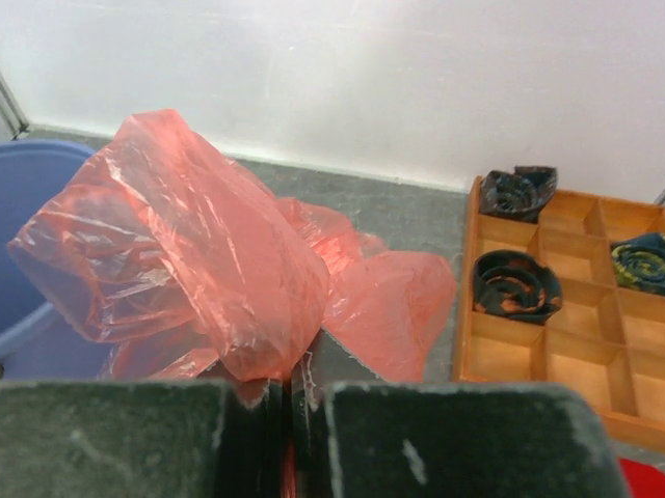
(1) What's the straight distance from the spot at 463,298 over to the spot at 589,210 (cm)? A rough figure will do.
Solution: 27cm
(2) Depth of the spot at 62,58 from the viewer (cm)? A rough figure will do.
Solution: 76cm
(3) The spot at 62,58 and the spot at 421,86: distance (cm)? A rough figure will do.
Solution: 62cm
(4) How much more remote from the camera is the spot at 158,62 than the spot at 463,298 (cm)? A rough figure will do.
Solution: 16cm
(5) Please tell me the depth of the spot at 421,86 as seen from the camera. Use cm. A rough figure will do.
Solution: 66cm
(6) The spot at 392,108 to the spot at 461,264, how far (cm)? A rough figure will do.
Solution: 26cm
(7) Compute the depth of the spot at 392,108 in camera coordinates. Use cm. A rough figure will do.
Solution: 70cm
